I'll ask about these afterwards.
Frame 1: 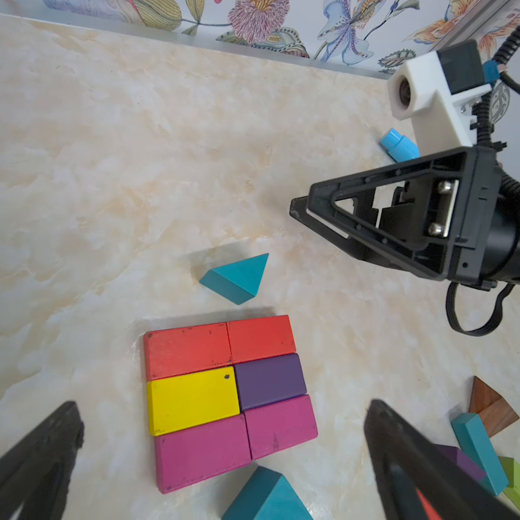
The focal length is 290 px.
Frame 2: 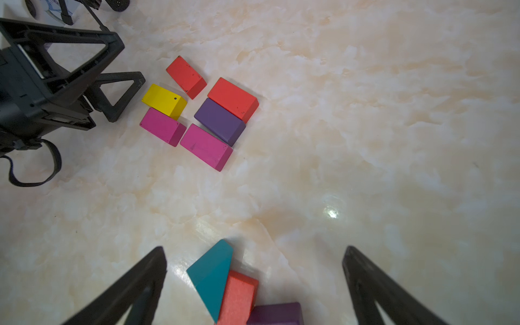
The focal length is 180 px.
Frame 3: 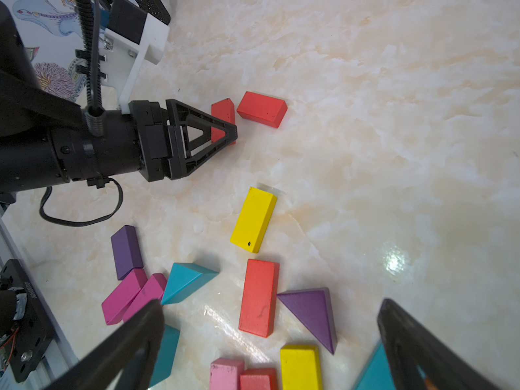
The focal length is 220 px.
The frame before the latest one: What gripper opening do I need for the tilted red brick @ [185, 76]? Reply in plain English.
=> The breadth of the tilted red brick @ [185, 76] is about 29 mm.
